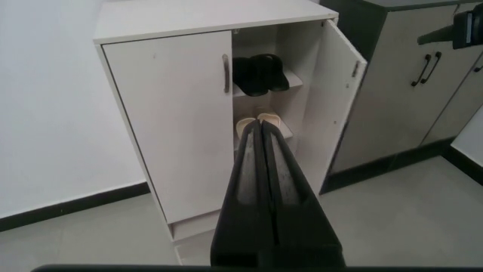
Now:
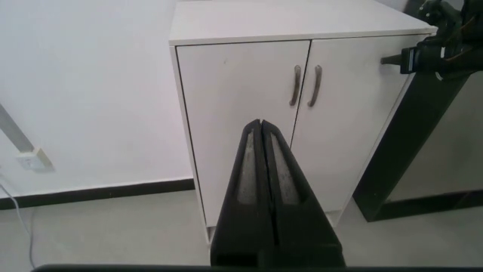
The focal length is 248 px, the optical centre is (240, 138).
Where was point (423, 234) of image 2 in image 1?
[366, 197]
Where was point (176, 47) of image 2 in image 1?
[102, 45]
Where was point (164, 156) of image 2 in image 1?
[115, 162]
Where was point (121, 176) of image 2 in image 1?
[72, 190]
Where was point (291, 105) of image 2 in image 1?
[226, 92]
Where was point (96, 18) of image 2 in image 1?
[14, 24]
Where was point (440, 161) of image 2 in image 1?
[367, 130]
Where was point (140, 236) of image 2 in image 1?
[101, 248]
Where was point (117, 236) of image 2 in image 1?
[75, 253]
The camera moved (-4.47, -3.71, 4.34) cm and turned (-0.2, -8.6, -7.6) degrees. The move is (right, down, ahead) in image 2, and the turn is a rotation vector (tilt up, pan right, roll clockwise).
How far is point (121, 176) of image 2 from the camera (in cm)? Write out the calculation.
Match in image 1: (72, 190)
Lens distortion: small
Without the rotation = (72, 190) rotated by (0.2, 8.6, 7.6) degrees = (117, 166)
Parallax in y = 166 - 176 = -10 px
Pixels from centre = 166 - 138 = 28 px
Depth = (focal length × move down - pixels from centre × move ahead) / parallax = (248 × (-3.71) - 28 × 4.34) / (-10) = (-920.08 - 121.52) / (-10) = -1041.6 / (-10) = 104.2 cm
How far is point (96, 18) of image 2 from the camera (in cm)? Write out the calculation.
Match in image 1: (14, 24)
Lens distortion: small
Without the rotation = (14, 24) rotated by (0.2, 8.6, 7.6) degrees = (88, 12)
Parallax in x = 88 - 96 = -8 px, too small to triangulate
Depth by eye ≈ 65.1 cm
